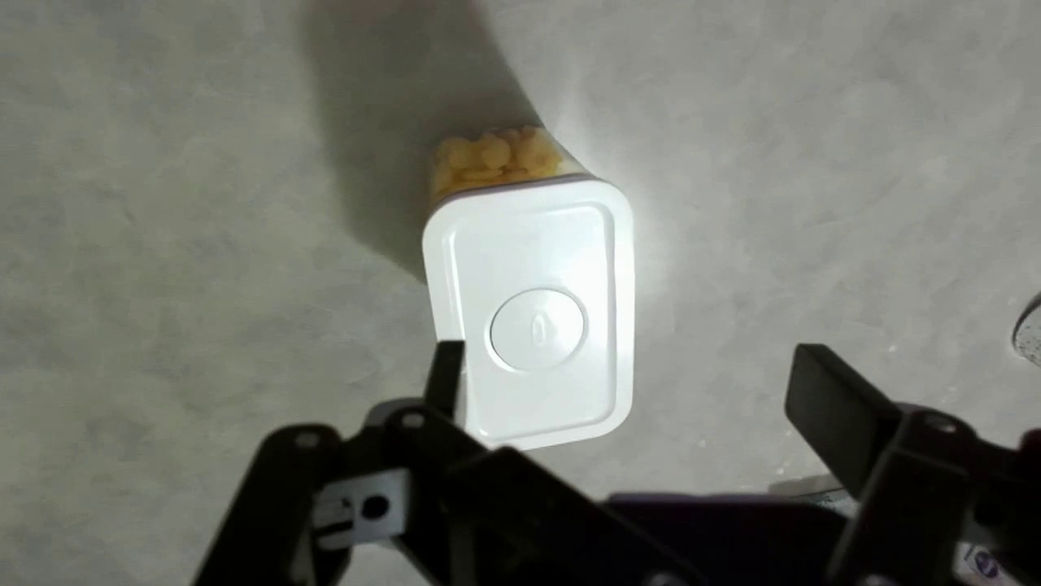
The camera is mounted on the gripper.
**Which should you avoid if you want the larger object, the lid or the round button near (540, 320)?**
the round button

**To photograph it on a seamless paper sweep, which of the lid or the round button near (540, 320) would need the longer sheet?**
the lid

